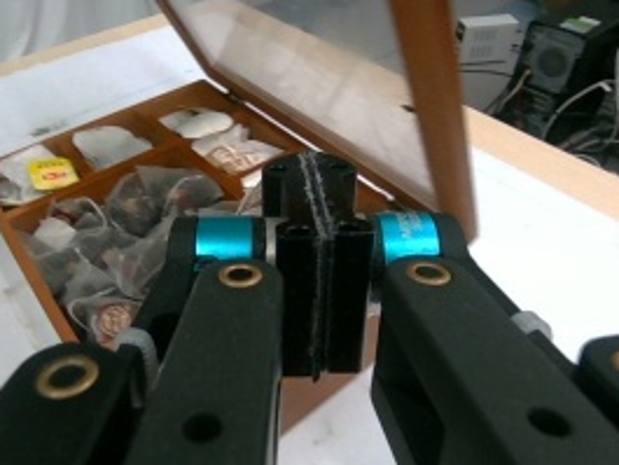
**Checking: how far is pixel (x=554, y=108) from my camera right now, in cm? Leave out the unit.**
151

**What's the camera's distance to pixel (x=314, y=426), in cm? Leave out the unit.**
26

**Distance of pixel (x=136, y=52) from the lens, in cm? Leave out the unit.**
57

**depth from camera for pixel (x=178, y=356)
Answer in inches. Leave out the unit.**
2

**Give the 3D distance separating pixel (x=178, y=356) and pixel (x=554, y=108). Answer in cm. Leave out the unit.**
166

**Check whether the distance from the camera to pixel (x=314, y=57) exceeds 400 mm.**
no

